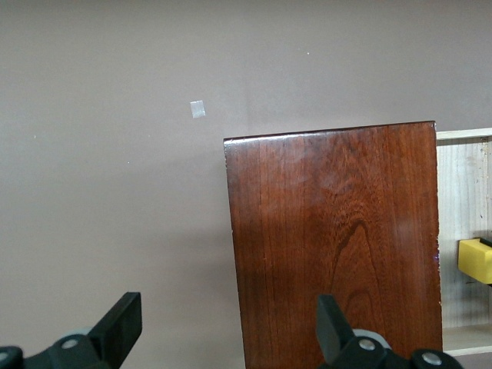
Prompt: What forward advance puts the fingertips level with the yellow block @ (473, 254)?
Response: 0.268 m

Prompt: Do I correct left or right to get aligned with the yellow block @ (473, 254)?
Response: Right

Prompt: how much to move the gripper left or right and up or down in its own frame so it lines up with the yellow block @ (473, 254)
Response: Right by 0.343 m, then down by 0.059 m

